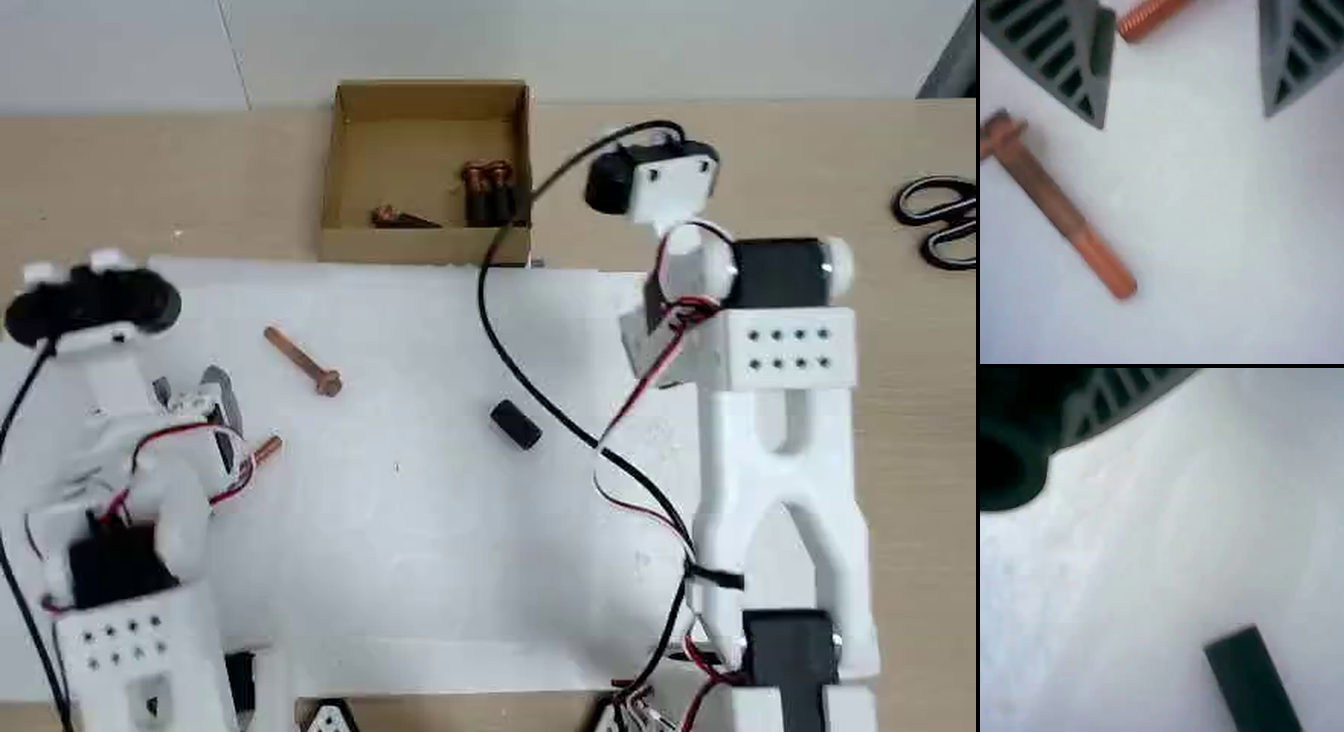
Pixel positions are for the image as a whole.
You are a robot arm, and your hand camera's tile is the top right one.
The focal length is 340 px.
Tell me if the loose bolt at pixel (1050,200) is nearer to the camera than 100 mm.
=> no
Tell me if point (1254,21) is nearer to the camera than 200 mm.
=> no
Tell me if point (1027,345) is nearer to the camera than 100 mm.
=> no
